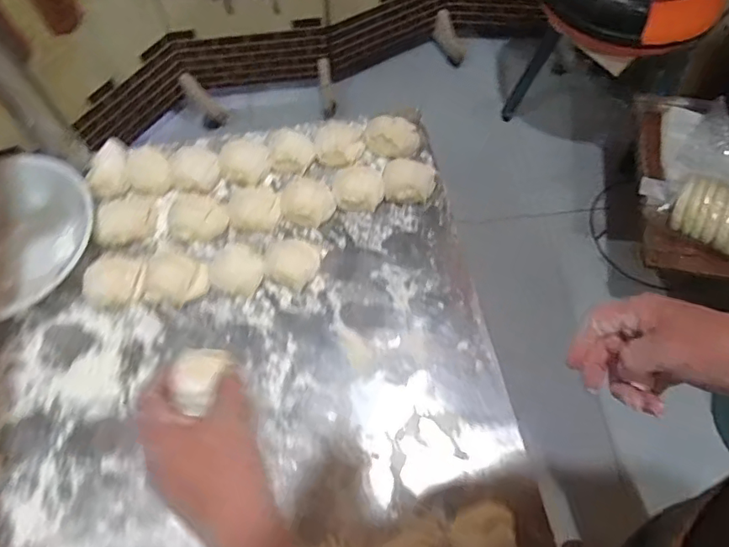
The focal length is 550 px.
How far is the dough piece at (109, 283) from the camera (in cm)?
54.8
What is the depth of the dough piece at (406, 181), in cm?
61.6
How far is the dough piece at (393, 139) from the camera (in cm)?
64.2
